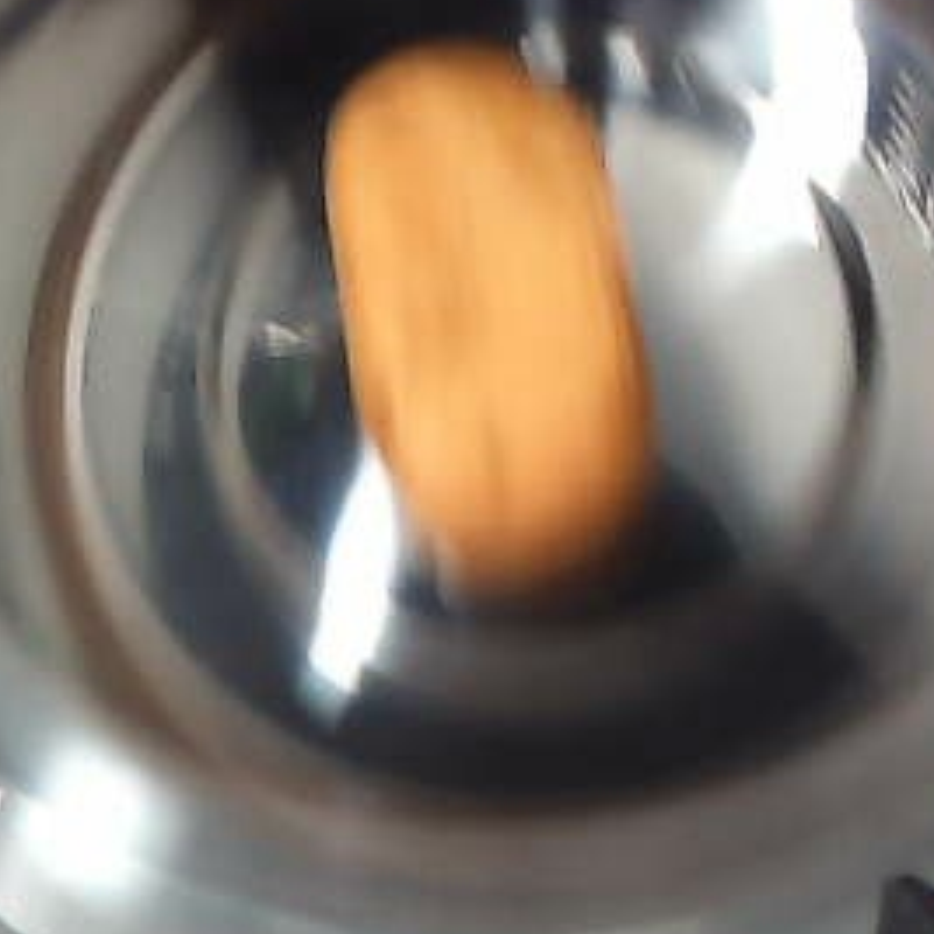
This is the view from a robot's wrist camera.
How wide do my fingers need to spread to hold the orange-brown potato at 498,376? A rough figure will do. -> 48mm
Give me the longest visible dimension of the orange-brown potato at 498,376. A rough figure will do. -> 99mm
